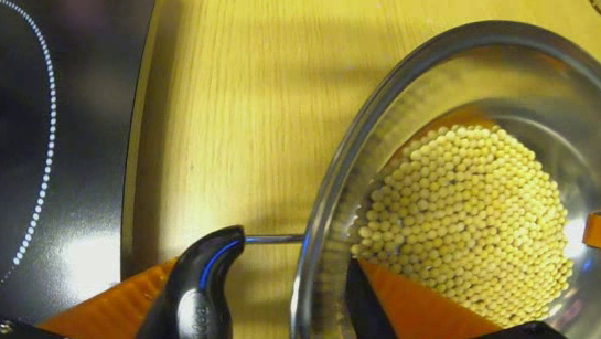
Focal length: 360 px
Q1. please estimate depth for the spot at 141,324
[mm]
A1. It's roughly 93 millimeters from the lens.

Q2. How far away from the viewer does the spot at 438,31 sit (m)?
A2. Looks like 0.23 meters.

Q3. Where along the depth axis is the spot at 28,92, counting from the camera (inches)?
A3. I'd estimate 5 inches.

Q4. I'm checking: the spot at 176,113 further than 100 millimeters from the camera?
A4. Yes

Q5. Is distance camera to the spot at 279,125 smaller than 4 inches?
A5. No

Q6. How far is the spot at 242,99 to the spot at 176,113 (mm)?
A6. roughly 37 millimeters

